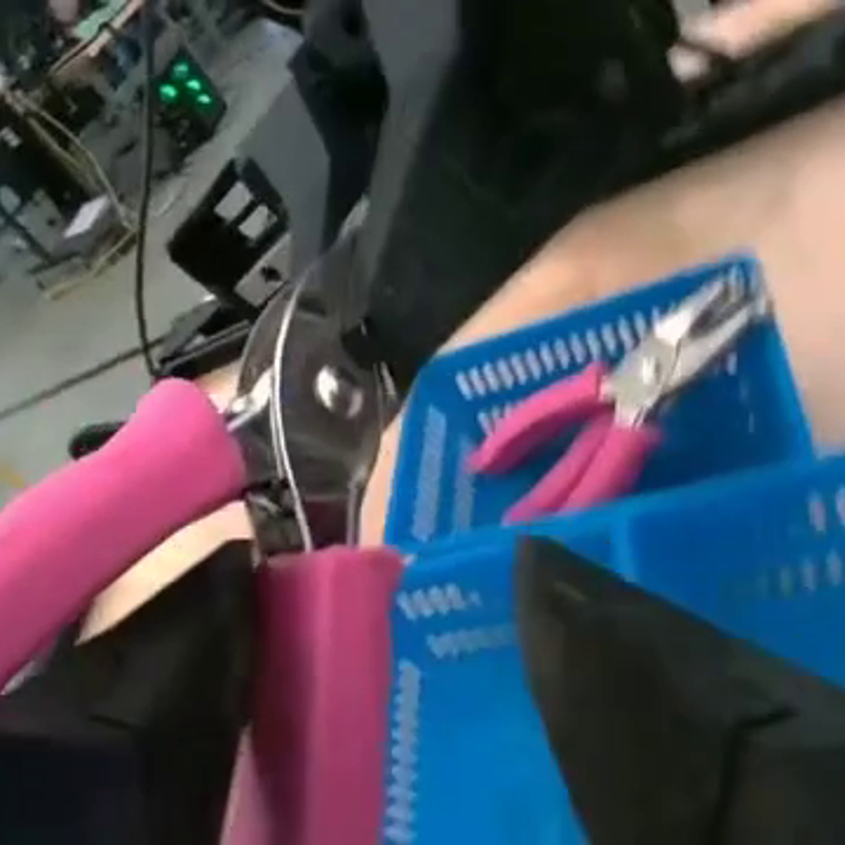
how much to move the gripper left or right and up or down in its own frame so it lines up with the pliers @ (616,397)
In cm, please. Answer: right by 10.3 centimeters; down by 3.0 centimeters
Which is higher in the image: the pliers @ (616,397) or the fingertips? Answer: the pliers @ (616,397)
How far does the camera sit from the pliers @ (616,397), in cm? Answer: 28.4 centimeters
